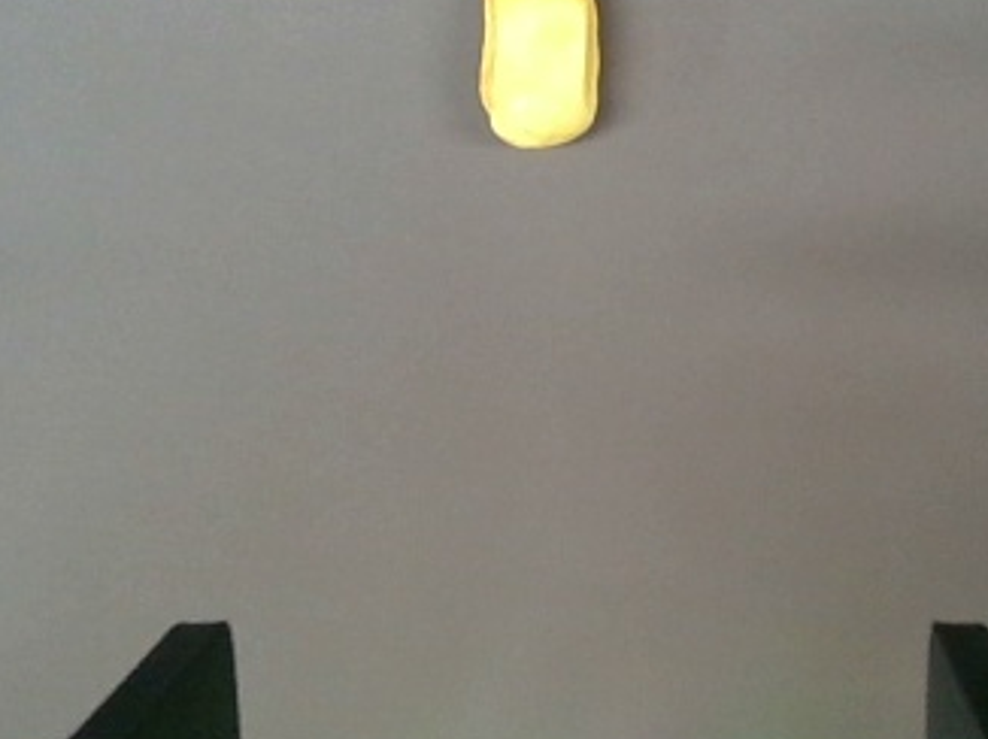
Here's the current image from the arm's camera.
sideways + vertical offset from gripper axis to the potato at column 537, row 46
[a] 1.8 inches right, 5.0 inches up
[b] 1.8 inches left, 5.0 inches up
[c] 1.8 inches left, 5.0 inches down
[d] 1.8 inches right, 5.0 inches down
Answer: b
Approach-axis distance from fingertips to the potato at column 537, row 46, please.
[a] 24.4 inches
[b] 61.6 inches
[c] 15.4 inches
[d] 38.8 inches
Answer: c
